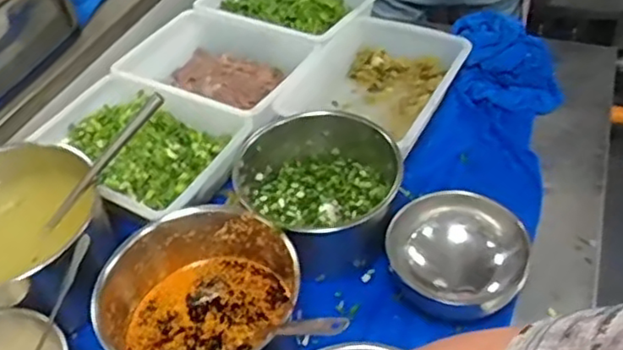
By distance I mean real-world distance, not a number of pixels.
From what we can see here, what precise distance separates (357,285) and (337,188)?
0.150 meters

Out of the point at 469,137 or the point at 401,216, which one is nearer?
the point at 401,216

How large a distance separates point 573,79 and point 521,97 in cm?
11.3

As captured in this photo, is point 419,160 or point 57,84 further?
point 57,84

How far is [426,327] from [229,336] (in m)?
0.218

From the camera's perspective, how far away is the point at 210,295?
71.2cm

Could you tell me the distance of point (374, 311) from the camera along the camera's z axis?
74.4 centimetres

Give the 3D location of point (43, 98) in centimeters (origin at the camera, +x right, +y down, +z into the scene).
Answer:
(-45.7, -13.1, 112.3)

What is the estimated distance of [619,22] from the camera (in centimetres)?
175.0

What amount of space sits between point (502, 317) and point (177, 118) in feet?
1.712

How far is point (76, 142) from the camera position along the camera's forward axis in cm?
90.3

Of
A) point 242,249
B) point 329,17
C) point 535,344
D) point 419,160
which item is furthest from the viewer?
point 329,17

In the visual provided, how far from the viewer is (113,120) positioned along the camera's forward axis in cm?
92.2

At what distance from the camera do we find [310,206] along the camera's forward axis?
854mm

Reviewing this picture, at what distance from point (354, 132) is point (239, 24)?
324 mm

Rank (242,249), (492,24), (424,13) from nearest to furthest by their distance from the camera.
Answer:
(242,249) < (492,24) < (424,13)

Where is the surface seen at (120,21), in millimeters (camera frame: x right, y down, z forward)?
(-368, -296, 1263)

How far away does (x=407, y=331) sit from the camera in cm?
72.2

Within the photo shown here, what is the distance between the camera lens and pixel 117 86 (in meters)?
0.989

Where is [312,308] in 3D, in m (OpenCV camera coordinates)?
(0.001, 0.153, 0.751)

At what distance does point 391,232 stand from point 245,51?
475mm

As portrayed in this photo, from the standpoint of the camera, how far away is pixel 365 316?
0.738 metres

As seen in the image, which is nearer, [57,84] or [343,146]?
[343,146]
